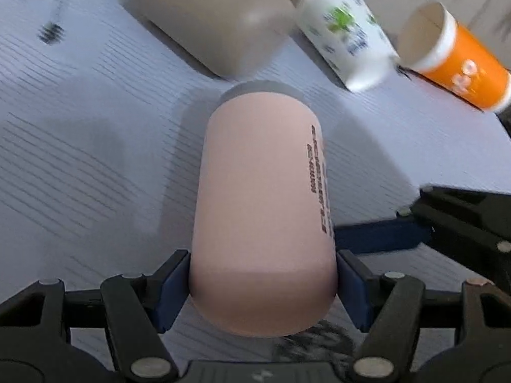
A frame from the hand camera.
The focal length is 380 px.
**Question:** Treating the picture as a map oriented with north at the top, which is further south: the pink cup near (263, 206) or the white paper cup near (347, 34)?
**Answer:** The pink cup.

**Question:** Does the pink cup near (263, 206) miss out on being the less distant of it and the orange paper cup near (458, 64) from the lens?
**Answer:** No.

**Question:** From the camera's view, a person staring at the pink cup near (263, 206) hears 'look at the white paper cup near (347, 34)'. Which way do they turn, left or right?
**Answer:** Right.

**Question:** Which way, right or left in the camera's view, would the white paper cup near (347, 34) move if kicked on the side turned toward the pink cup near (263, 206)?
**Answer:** Right.

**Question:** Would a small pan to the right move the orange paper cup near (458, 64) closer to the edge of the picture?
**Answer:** No.

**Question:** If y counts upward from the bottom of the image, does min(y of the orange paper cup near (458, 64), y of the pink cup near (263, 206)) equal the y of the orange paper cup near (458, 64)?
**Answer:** No.

